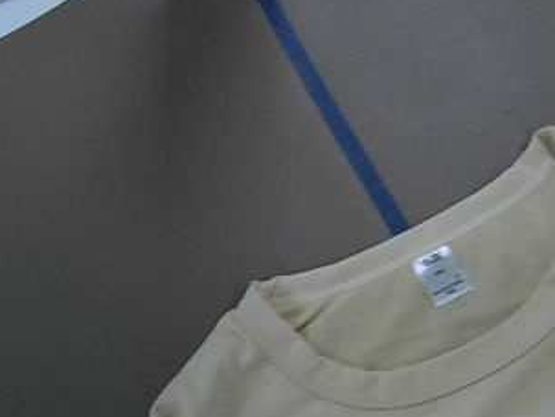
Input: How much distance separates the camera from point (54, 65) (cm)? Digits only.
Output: 50
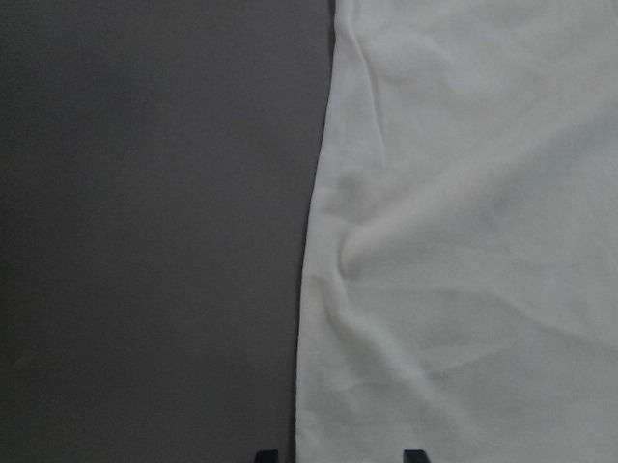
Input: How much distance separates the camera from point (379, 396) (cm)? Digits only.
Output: 16
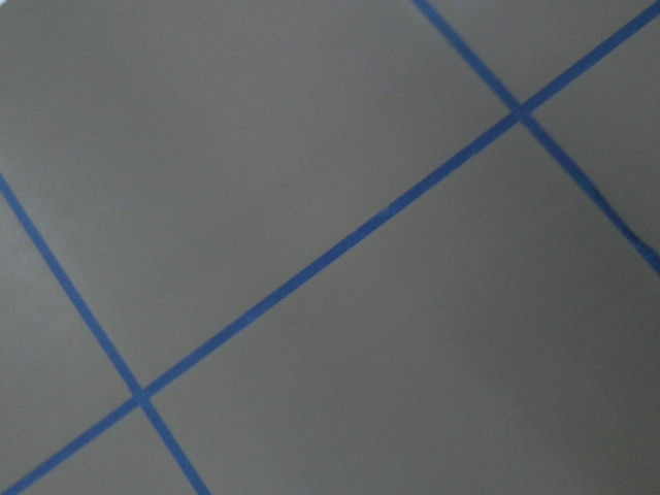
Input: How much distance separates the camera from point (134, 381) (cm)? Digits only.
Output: 42
